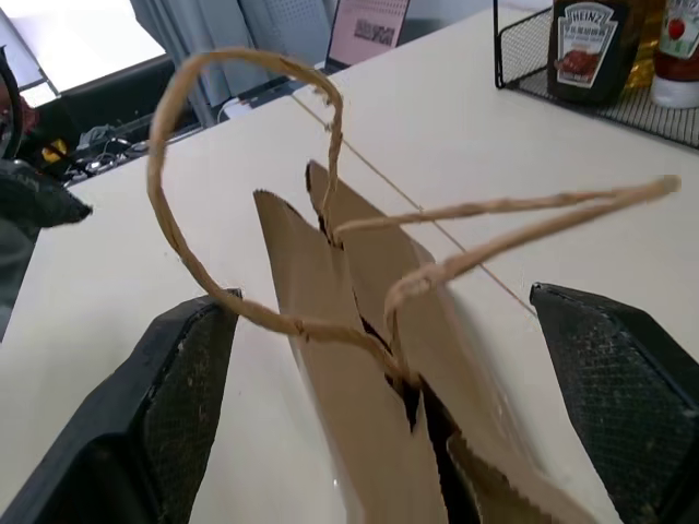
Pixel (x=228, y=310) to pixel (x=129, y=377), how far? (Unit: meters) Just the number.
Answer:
0.031
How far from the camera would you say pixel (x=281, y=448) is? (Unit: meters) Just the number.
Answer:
0.241
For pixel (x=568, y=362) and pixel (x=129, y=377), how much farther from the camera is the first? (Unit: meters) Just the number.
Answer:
0.022
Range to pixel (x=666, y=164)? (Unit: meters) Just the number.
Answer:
0.333
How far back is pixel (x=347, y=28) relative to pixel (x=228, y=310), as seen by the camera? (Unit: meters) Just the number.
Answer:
0.955
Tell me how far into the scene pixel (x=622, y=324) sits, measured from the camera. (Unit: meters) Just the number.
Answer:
0.071
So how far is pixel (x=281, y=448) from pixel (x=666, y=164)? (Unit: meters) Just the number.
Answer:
0.352
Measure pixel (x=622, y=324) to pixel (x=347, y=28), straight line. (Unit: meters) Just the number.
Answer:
1.138
